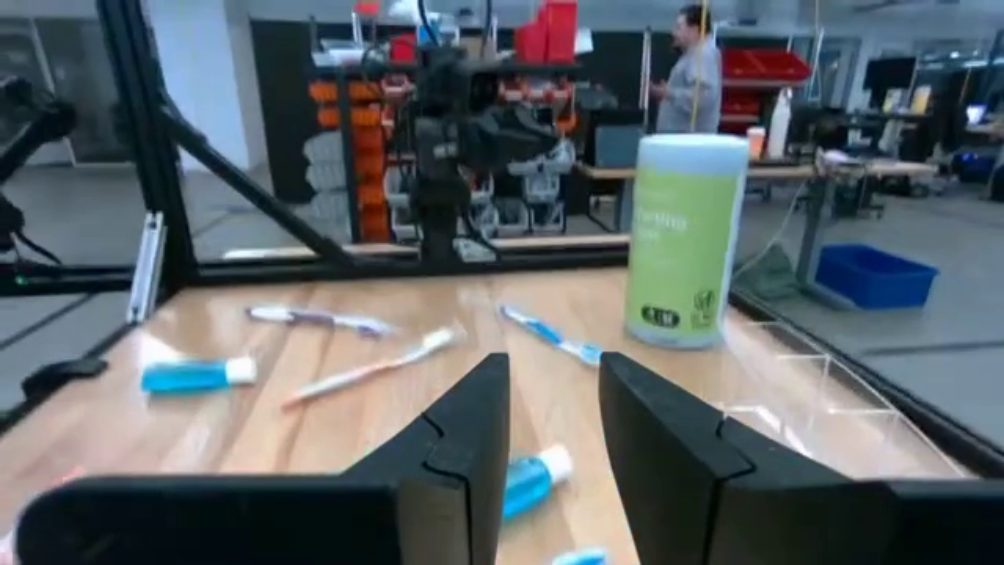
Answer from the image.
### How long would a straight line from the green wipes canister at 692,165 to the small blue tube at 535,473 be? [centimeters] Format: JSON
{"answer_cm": 31.1}

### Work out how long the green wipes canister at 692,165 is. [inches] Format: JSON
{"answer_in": 8.3}

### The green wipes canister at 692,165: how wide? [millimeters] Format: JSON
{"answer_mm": 100}

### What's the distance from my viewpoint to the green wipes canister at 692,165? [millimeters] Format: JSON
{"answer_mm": 470}

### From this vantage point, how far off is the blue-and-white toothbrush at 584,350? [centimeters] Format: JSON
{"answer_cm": 53.4}

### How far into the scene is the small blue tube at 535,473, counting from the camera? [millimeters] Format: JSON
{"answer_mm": 338}

